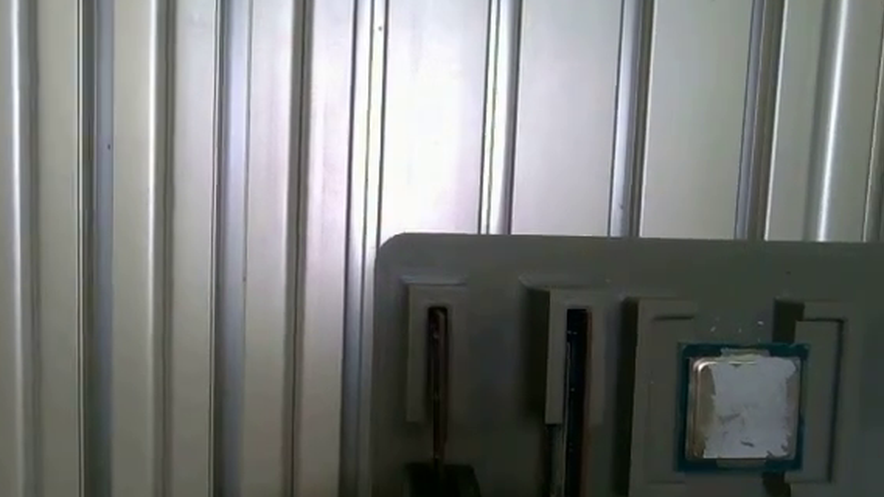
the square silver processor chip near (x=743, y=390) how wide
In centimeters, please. 3.2 cm
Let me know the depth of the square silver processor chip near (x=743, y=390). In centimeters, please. 16.8 cm
